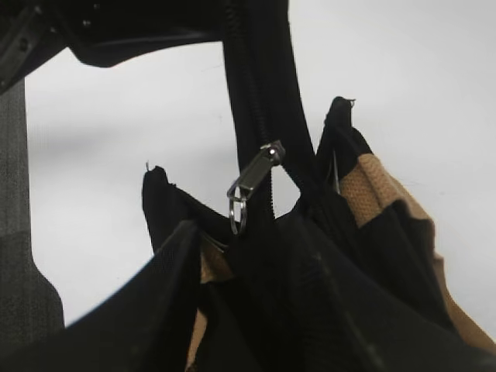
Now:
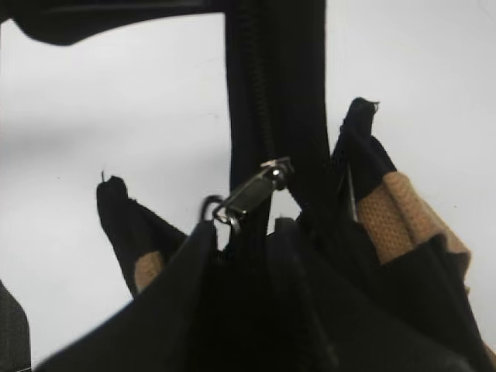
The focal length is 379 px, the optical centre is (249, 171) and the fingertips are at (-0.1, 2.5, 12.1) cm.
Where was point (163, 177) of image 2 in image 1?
[178, 171]
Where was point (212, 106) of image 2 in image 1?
[217, 108]
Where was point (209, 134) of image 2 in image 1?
[216, 132]
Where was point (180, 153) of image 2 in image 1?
[192, 150]
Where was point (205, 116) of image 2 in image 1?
[212, 117]
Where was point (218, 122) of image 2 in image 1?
[221, 121]
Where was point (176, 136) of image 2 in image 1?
[188, 135]
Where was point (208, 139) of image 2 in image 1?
[215, 136]
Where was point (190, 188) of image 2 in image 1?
[202, 181]
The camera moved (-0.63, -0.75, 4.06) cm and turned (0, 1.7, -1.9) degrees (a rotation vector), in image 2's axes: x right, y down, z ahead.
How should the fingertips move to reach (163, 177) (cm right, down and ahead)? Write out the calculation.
Match in image 1: (178, 171)
Lens distortion: small
Without the rotation = (178, 171) rotated by (0, -1.7, 1.9) degrees = (166, 168)
Shift in y = 168 − 177 = -9 px, too small to triangulate
Estimated depth ≈ 34.4 cm
Right of the camera = (x − centre x) × depth ÷ focal length = (163 − 249) × 34.4 ÷ 379 = -7.8 cm
Down from the camera = (y − centre y) × depth ÷ focal length = (177 − 171) × 34.4 ÷ 379 = 0.5 cm
From the fingertips = (right, down, depth) − fingertips = (-7.8, 0.5, 34.4) − (-0.1, 2.5, 12.1) = (-7.7, -2.0, 22.3) cm
Between the fingers? no
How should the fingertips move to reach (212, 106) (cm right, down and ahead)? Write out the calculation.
Match in image 1: (217, 108)
Lens distortion: small
Without the rotation = (217, 108) rotated by (0, -1.7, 1.9) degrees = (208, 107)
Shift in x = 208 − 212 = -4 px, too small to triangulate
Estimated depth ≈ 36.6 cm
Right of the camera = (x − centre x) × depth ÷ focal length = (212 − 249) × 36.6 ÷ 379 = -3.6 cm
Down from the camera = (y − centre y) × depth ÷ focal length = (106 − 171) × 36.6 ÷ 379 = -6.3 cm
From the fingertips = (right, down, depth) − fingertips = (-3.6, -6.3, 36.6) − (-0.1, 2.5, 12.1) = (-3.5, -8.8, 24.5) cm
Between the fingers? no
